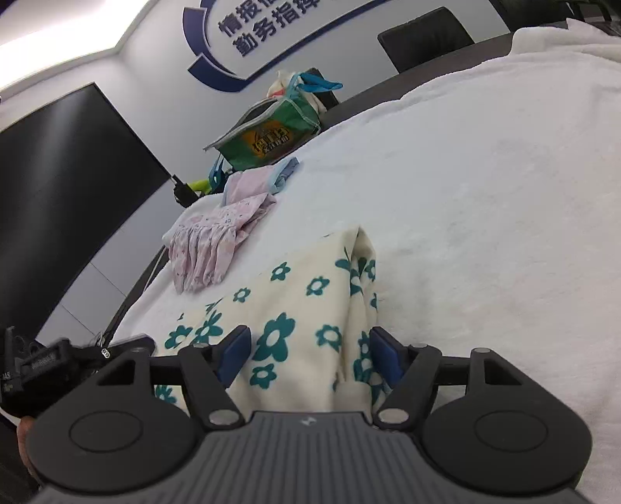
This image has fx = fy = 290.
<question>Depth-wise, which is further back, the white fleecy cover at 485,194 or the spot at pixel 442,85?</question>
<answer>the spot at pixel 442,85</answer>
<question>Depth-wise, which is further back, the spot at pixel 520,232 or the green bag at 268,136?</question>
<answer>the green bag at 268,136</answer>
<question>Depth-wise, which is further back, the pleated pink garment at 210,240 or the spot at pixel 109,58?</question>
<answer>the spot at pixel 109,58</answer>
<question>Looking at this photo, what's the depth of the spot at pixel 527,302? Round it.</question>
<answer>I'd say 12 centimeters.</answer>
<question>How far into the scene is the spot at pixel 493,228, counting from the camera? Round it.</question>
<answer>17 centimeters or so.</answer>
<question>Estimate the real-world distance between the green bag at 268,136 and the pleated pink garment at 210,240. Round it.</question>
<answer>42 centimeters</answer>
